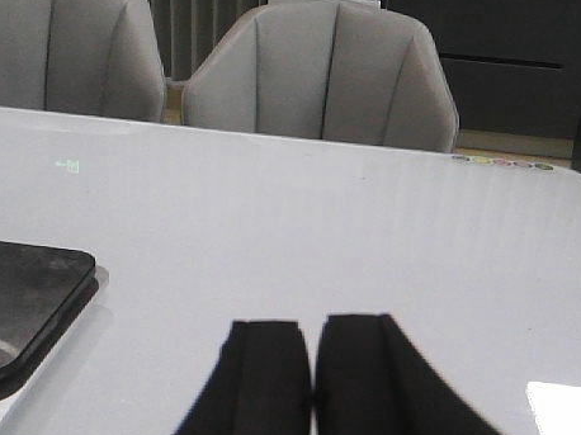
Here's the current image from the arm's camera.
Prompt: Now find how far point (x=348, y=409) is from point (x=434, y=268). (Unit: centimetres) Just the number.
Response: 48.5

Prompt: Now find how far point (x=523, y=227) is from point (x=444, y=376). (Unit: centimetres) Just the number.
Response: 28.9

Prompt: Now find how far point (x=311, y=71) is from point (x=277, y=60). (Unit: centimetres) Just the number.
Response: 6.7

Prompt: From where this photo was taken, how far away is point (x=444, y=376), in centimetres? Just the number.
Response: 42.4

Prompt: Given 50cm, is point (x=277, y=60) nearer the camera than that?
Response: no

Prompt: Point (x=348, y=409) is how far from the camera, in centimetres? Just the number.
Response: 9.2

